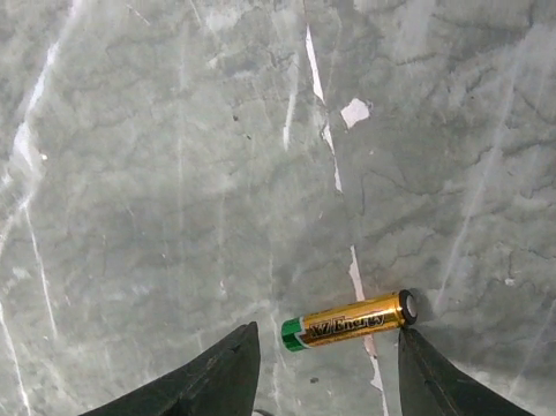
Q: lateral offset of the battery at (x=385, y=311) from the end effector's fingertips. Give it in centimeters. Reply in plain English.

It's 1.7 centimeters right.

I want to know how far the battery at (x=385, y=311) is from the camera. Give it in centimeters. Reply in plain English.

About 14.3 centimeters from the camera.

